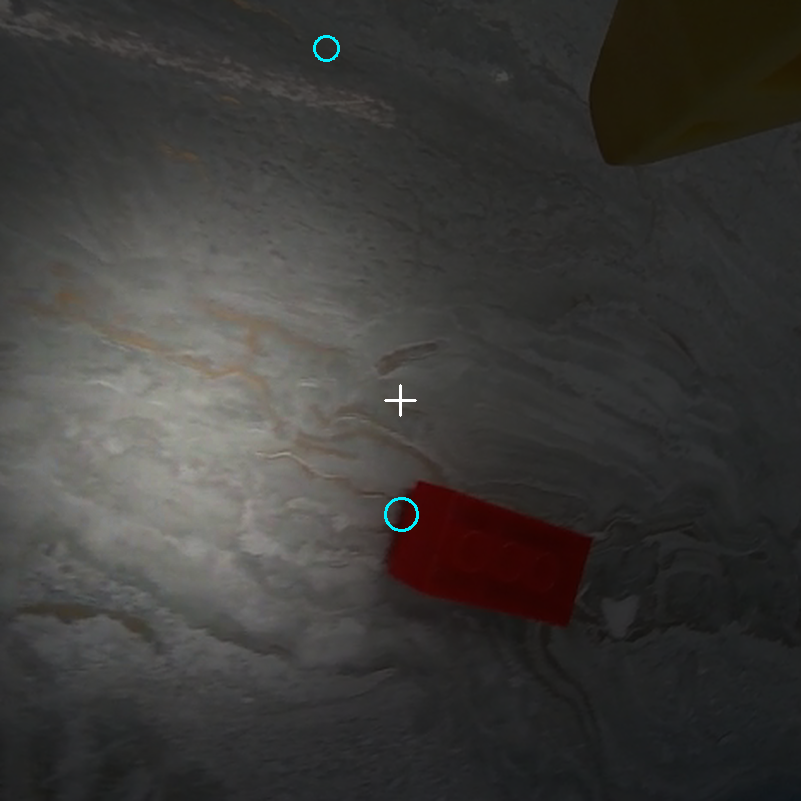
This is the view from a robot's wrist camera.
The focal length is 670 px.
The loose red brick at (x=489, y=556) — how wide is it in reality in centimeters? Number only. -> 3.1
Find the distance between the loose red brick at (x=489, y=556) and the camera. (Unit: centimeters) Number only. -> 20.6
